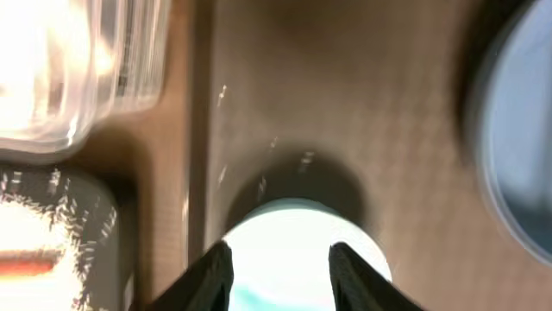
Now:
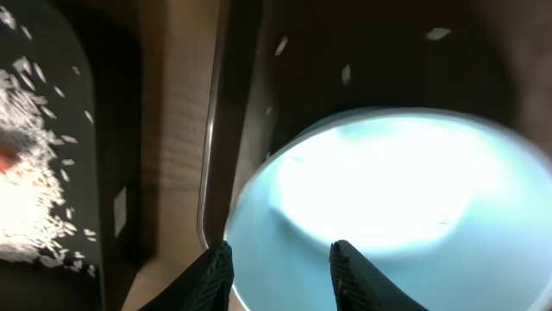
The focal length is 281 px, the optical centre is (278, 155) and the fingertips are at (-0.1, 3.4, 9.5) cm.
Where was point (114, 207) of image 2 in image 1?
[125, 291]
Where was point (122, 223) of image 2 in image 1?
[129, 302]
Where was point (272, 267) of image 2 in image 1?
out of view
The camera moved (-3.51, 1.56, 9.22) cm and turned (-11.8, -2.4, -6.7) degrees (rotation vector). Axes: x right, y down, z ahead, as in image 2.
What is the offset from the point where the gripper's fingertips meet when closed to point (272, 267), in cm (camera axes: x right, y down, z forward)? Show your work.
In image 1: out of view, so can't triangulate
Depth ≈ 13.9 cm
Right of the camera = (x − centre x) × depth ÷ focal length = (272 − 278) × 13.9 ÷ 281 = -0.3 cm
Down from the camera = (y − centre y) × depth ÷ focal length = (267 − 155) × 13.9 ÷ 281 = 5.5 cm
Offset = (right, down, depth) − fingertips = (-0.3, 5.5, 13.9) − (-0.1, 3.4, 9.5) = (-0.2, 2.1, 4.4) cm
Is that point where the fingertips would close? no
